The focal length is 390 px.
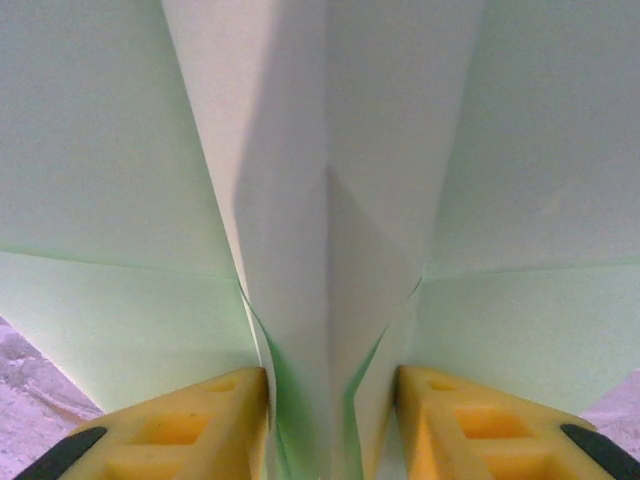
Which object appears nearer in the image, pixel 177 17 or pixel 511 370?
pixel 177 17

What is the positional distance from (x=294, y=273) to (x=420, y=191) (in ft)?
0.107

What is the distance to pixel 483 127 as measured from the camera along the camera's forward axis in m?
0.082

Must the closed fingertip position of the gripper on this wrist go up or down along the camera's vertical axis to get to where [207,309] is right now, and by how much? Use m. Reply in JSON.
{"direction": "up", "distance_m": 0.019}

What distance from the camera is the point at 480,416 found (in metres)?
0.071

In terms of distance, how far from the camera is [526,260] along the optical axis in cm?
8.9

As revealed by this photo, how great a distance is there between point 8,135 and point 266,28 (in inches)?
2.23

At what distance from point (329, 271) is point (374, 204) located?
0.68 inches

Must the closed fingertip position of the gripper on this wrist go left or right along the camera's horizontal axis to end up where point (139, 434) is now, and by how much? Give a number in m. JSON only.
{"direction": "left", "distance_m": 0.032}

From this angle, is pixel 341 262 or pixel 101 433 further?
pixel 341 262

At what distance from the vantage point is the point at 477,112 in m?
0.082

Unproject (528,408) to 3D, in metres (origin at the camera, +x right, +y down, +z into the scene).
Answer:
(0.036, 0.029, 0.068)

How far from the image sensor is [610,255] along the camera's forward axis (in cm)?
8.8

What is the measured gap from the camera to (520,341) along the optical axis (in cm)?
9.1

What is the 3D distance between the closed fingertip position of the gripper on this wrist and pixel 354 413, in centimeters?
0.8

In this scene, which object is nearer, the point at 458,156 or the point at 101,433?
the point at 101,433

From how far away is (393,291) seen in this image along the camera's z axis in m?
0.088

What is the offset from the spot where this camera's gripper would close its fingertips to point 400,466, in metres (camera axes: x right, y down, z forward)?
(0.017, 0.021, 0.003)

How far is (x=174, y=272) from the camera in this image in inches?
3.52

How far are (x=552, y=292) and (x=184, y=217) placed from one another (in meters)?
0.085

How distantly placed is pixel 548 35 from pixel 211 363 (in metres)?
0.100

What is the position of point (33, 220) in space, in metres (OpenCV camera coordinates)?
(-0.064, -0.004, 0.085)

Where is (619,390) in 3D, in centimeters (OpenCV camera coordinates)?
(7.1, 3.6, 9.3)

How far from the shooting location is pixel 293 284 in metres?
0.084

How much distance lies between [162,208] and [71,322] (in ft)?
0.121
